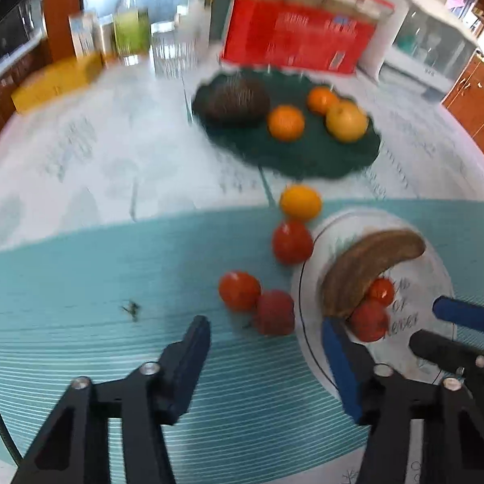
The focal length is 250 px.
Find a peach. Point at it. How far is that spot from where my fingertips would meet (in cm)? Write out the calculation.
Where the fingertips would meet: pixel (262, 323), depth ≈ 13.1 cm
Peach: pixel (274, 312), depth ≈ 15.7 cm
Ahead = object depth − fingertip depth = 15.7 − 13.1 = 2.6 cm
Right of the fingertips ≈ 0.8 cm
Down from the fingertips ≈ 0.0 cm
Total distance = √(ahead² + right² + down²) = √(2.6² + 0.8² + 0.0²) = 2.7 cm
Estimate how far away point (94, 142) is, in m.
0.22
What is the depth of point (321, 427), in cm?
15.4
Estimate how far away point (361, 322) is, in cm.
16.7
